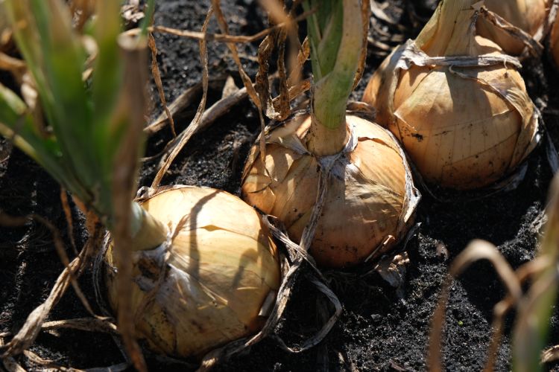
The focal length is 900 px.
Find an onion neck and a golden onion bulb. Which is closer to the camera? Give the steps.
Onion neck: at (145, 229), depth: about 42.2 cm
Golden onion bulb: at (349, 191), depth: about 46.6 cm
Comparison: 42.2 < 46.6
Closer to the camera: onion neck
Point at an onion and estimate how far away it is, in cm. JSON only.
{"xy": [200, 274], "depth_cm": 43.2}
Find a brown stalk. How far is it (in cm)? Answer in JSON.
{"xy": [199, 110], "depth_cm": 50.8}
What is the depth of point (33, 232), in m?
0.517
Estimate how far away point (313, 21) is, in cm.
44.1
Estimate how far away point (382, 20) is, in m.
0.657
